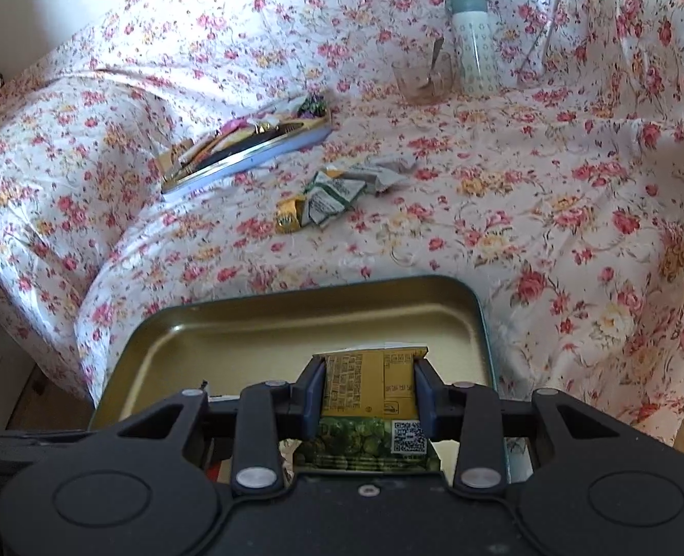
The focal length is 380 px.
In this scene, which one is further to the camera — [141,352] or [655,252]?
[141,352]

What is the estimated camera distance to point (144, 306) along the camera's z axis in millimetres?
397

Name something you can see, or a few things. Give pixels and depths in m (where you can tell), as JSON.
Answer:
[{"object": "glass", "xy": [421, 73]}, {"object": "yellow-and-green packet", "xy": [373, 399], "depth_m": 0.116}, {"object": "bottle", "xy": [473, 40], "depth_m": 0.501}]

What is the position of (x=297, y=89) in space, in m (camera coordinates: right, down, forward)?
(-0.092, -0.369, 0.689)

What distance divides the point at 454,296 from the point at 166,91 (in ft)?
2.30

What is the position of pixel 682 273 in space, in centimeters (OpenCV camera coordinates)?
(29.0, -0.3, 23.2)

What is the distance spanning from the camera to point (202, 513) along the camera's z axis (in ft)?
0.15

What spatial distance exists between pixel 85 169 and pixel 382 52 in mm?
557

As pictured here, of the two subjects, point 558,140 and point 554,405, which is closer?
point 554,405

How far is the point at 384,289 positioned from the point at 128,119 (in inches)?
24.19

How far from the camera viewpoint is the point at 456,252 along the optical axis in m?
0.30

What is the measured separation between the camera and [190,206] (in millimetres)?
547

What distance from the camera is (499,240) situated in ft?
0.97

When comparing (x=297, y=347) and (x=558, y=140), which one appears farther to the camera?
(x=558, y=140)

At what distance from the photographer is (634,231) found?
24.8cm

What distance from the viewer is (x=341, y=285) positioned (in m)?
0.30

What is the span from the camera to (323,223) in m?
0.38

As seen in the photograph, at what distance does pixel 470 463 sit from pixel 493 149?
0.41 m
